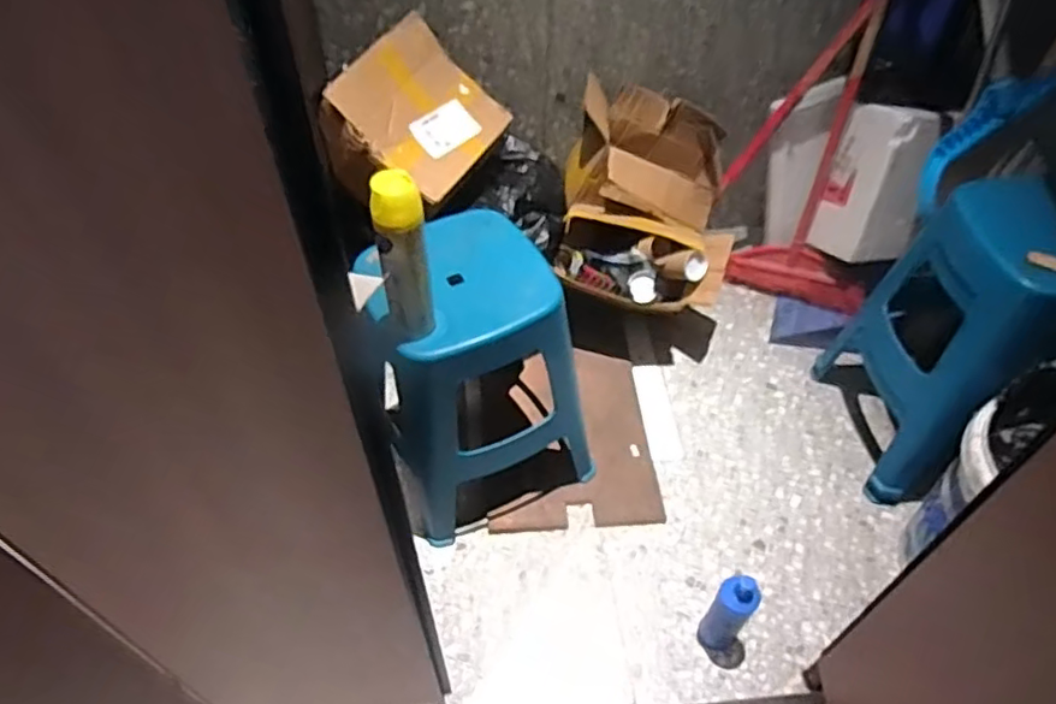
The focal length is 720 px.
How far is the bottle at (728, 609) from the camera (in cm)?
113.0
